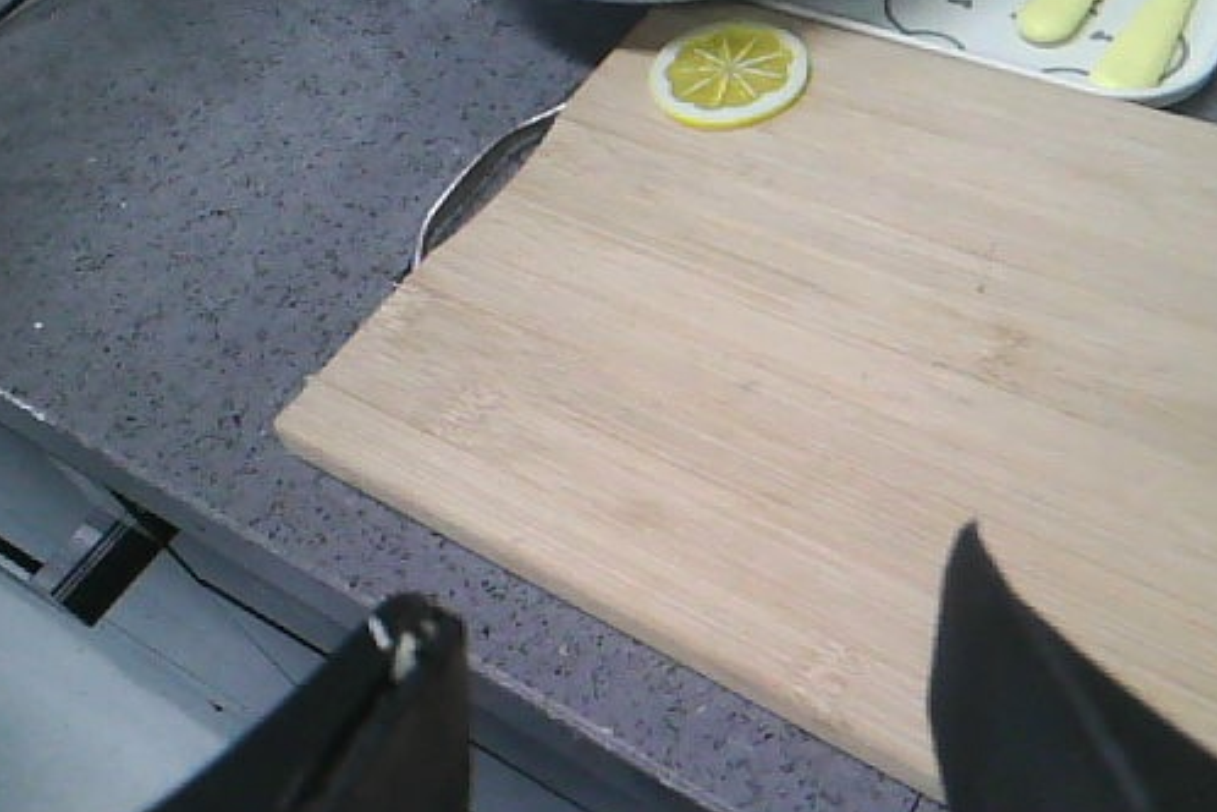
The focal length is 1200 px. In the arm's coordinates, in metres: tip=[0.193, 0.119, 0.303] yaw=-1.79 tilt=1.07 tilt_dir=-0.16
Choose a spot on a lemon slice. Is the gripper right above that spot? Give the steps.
Lemon slice: at (731, 72)
Going straight down, the gripper lands: below the image
Gap right in the image ~ 0.001 m
Gap up in the image ~ 0.310 m
Image right, in the arm's axes = (cos(yaw), sin(yaw)) = (cos(-1.79), sin(-1.79)) = (-0.217, -0.976)
Image up, in the arm's axes = (-sin(yaw), cos(yaw)) = (0.976, -0.217)
Move = gap right * image right + gap up * image up = 0.001 * (-0.217, -0.976) + 0.310 * (0.976, -0.217) = (0.302, -0.068) m
New position = tip + move = (0.193, 0.119) + (0.302, -0.068) = (0.495, 0.051) m
Length of the move = sqrt(0.302**2 + (-0.068)**2) = 0.310 m
Lined up (within 0.02 m)? 0.310 >= 0.02, so no
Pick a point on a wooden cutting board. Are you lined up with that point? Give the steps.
Wooden cutting board: at (714, 382)
Going straight down, the gripper lands: below the image
Gap right in the image ~ -0.012 m
Gap up in the image ~ 0.173 m
Image right, in the arm's axes = (cos(yaw), sin(yaw)) = (cos(-1.79), sin(-1.79)) = (-0.217, -0.976)
Image up, in the arm's axes = (-sin(yaw), cos(yaw)) = (0.976, -0.217)
Move = gap right * image right + gap up * image up = -0.012 * (-0.217, -0.976) + 0.173 * (0.976, -0.217) = (0.171, -0.026) m
New position = tip + move = (0.193, 0.119) + (0.171, -0.026) = (0.364, 0.093) m
Length of the move = sqrt(0.171**2 + (-0.026)**2) = 0.173 m
Lined up (within 0.02 m)? 0.173 >= 0.02, so no
